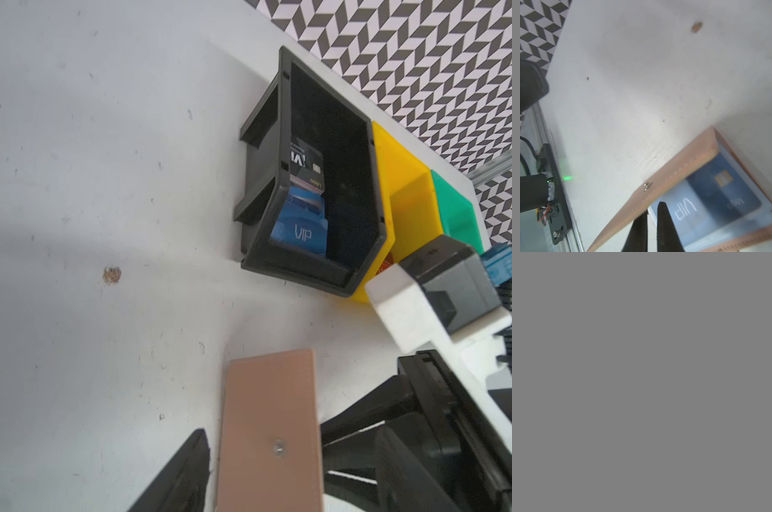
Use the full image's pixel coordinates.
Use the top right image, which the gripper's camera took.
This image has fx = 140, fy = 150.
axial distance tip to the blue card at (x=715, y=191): 2.0 centimetres
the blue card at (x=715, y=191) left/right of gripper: right
